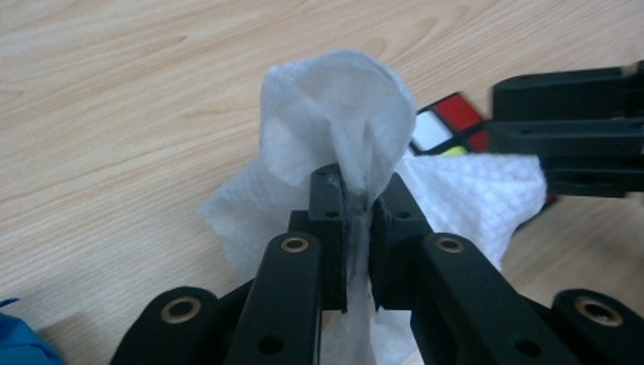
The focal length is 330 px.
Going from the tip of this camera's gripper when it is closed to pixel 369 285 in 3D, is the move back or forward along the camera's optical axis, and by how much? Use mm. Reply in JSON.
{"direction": "back", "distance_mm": 29}

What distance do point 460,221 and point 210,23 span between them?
8.06 inches

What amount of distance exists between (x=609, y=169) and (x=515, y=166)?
0.028m

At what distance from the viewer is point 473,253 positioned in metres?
0.064

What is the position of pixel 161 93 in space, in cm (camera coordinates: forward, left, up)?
(18.6, 9.1, 5.1)

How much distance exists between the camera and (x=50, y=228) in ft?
0.481

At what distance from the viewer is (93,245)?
5.72 inches

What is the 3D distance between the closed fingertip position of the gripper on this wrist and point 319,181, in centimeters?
2.8

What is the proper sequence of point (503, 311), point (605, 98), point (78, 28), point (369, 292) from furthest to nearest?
point (78, 28) → point (605, 98) → point (369, 292) → point (503, 311)

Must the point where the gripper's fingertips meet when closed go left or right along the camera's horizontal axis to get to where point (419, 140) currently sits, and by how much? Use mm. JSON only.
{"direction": "right", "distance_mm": 26}

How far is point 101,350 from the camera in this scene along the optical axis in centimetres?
12.8

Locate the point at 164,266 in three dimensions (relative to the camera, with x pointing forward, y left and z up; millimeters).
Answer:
(145, 69, -37)

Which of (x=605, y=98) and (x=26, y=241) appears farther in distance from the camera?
(x=26, y=241)

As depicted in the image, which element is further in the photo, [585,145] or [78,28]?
[78,28]

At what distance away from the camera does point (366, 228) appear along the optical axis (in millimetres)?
86

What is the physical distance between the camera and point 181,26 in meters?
0.211

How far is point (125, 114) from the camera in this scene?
6.97 inches

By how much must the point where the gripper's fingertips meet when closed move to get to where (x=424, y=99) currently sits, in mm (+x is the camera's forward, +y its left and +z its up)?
(93, -55, 60)

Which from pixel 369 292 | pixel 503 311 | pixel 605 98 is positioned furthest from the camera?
pixel 605 98

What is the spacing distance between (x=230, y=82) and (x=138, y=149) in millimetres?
64

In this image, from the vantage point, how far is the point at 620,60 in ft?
0.817

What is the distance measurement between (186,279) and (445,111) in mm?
129

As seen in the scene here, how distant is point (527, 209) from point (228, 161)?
135 mm

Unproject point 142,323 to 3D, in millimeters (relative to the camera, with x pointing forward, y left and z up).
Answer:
(54, 30, -23)

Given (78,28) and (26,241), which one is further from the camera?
(78,28)

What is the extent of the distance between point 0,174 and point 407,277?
0.626 feet

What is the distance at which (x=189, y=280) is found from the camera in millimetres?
143
